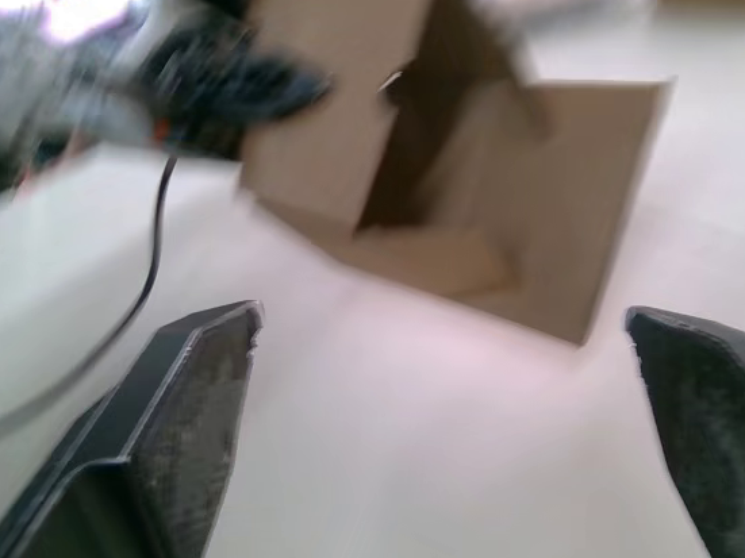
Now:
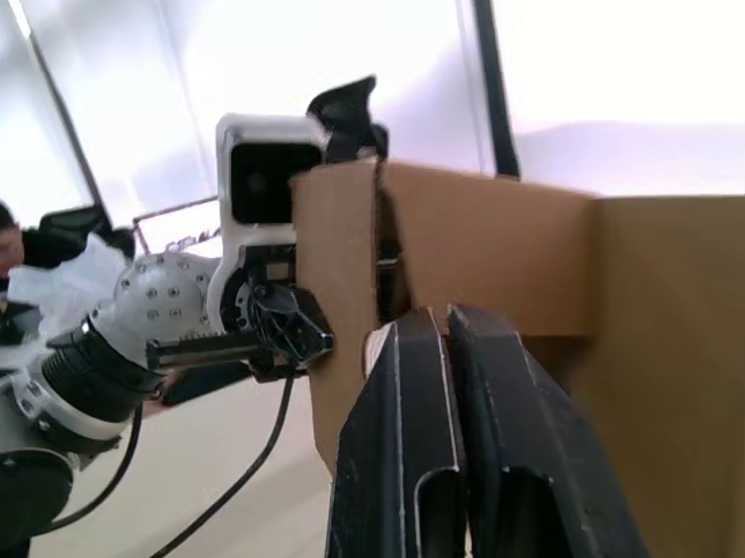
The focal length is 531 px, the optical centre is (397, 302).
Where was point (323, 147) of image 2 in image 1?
out of view
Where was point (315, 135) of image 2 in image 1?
out of view
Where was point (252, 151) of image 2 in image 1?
out of view
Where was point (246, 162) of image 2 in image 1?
out of view
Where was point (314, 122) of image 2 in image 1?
out of view
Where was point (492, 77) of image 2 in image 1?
out of view
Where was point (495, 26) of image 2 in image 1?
out of view
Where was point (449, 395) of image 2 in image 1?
on the gripper
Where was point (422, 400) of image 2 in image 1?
on the gripper
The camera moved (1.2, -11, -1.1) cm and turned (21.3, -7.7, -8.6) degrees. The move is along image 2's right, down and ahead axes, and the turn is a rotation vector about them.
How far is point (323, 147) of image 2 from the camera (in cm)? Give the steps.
In image 1: out of view, so can't triangulate
Estimated depth ≈ 23.4 cm
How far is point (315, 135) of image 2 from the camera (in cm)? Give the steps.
In image 1: out of view, so can't triangulate
Estimated depth ≈ 23.0 cm
